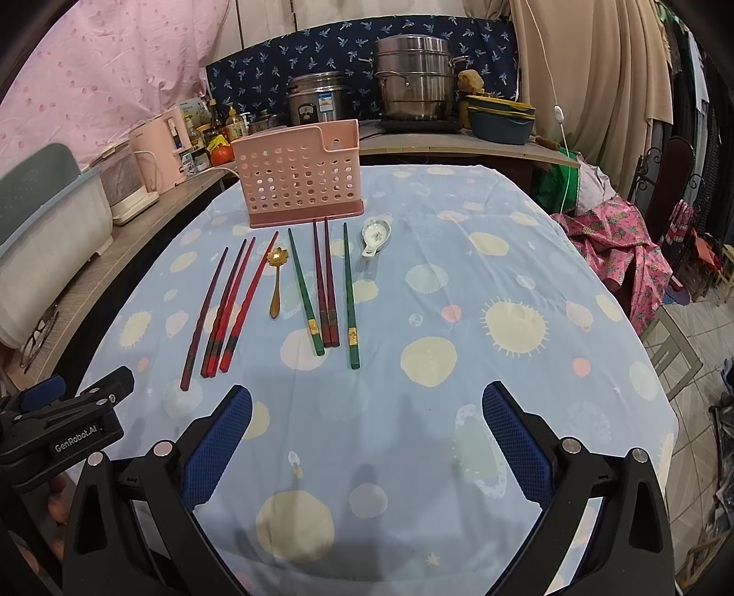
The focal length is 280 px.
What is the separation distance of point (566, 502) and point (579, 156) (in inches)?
48.80

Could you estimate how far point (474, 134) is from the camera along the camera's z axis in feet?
2.607

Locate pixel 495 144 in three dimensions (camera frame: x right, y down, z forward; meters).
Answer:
(0.396, -0.514, 0.719)

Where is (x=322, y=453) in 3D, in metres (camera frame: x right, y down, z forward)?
(-0.033, 0.101, 0.179)

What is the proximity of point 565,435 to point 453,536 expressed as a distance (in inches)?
4.45

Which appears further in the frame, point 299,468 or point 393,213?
point 393,213

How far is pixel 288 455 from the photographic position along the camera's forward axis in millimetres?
178

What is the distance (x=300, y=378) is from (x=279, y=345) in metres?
0.044

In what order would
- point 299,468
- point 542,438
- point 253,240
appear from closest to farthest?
point 542,438 < point 299,468 < point 253,240

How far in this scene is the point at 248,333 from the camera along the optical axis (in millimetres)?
265

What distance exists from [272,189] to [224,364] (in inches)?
10.80

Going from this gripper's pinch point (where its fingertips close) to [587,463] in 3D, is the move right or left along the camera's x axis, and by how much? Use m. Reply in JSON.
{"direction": "right", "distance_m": 0.060}

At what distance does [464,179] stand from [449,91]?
0.525m

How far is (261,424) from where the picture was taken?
19.6 cm

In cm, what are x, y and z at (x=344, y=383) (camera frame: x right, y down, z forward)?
(-2.0, 5.9, 22.1)

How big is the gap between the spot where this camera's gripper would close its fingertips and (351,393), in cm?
9.0

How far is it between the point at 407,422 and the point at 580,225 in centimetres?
94.9

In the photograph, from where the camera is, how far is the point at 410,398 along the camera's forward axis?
0.675ft

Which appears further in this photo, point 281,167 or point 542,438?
point 281,167

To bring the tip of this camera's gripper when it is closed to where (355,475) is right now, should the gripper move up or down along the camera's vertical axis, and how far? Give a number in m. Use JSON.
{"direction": "down", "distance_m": 0.075}

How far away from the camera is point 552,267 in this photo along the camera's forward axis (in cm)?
29.9

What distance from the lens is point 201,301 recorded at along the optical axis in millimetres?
307

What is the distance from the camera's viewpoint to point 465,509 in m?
0.140

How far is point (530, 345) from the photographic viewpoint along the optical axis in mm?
226

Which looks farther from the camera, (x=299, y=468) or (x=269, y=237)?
(x=269, y=237)

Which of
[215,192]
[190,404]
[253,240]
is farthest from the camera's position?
[215,192]

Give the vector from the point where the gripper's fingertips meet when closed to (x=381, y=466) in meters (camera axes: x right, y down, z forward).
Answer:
(0.007, 0.070, 0.041)
